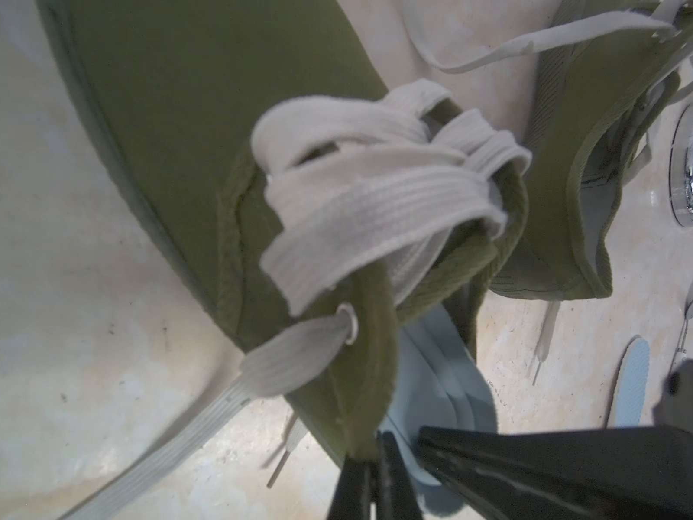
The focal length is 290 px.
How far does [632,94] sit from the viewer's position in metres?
0.141

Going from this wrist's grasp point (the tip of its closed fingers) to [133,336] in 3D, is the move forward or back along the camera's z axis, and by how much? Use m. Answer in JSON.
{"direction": "forward", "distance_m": 0.032}

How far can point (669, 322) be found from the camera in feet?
1.214

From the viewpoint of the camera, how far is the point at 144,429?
0.127 meters

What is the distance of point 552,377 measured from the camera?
25.5 cm

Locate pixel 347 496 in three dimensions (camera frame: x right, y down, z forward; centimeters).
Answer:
(0.0, 5.0, 6.3)

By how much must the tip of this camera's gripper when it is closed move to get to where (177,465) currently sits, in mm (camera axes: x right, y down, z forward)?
(-82, 32, 40)

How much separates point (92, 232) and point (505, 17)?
27.1 cm

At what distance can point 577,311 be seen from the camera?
0.268 meters

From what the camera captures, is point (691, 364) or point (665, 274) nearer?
point (691, 364)

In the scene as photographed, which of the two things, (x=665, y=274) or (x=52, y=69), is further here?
(x=665, y=274)

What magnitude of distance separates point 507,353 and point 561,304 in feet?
0.262

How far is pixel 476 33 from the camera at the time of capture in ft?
0.640

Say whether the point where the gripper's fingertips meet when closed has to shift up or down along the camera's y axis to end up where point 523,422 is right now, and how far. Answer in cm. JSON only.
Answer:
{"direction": "down", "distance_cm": 7.9}

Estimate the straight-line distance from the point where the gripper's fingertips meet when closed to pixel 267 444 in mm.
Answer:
80

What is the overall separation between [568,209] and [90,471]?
0.243 m

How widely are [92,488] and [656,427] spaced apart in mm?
197

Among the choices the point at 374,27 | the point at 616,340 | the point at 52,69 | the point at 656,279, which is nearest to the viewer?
the point at 52,69

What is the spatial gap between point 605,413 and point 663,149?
29.8 cm

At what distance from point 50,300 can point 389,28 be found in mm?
197

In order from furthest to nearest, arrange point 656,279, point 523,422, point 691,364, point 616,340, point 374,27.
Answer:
1. point 656,279
2. point 616,340
3. point 523,422
4. point 374,27
5. point 691,364

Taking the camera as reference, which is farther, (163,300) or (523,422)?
(523,422)

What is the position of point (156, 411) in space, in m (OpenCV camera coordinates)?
(-0.082, 0.062, 0.128)

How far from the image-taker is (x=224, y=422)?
5.51 inches

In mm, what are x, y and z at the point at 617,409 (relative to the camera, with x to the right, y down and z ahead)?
(310, 159, 305)

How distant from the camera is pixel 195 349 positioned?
5.27 inches

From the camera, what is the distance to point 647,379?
1.154 feet
